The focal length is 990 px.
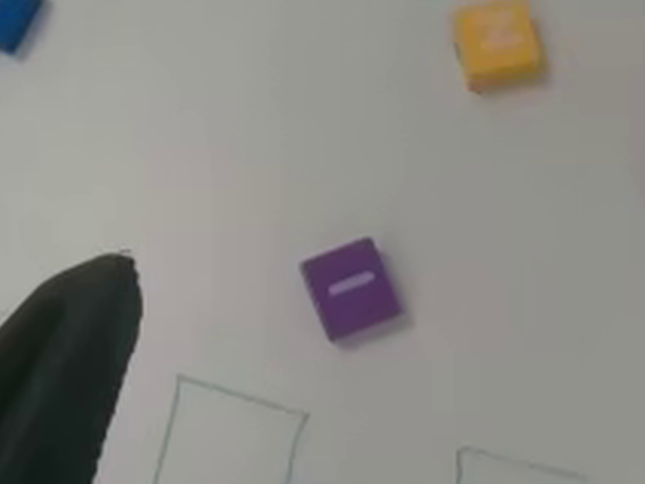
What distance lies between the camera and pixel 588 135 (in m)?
0.398

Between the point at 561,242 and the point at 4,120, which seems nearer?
the point at 561,242

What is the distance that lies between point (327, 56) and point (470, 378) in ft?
0.480

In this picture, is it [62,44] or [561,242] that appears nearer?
[561,242]

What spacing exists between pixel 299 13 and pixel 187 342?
0.145 metres

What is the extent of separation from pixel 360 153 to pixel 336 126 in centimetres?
1.5

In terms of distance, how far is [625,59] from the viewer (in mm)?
406

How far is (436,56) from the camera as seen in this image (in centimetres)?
41.4

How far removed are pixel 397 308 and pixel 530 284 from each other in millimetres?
55

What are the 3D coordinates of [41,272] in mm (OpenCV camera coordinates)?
(-109, 13, 403)

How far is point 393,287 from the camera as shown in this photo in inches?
15.22

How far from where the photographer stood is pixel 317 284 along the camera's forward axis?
0.374m

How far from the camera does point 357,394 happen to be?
37.6 centimetres

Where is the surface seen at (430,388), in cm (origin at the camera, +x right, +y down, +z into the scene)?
(4.2, 5.6, 37.4)

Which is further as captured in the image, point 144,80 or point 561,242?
point 144,80

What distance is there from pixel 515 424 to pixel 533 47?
0.488ft

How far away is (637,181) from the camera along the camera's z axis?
0.390 meters

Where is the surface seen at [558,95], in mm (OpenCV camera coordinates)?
(97, -59, 404)

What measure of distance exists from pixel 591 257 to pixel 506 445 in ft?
0.269

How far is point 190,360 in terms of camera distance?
387 millimetres

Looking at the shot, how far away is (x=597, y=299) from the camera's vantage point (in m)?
0.378
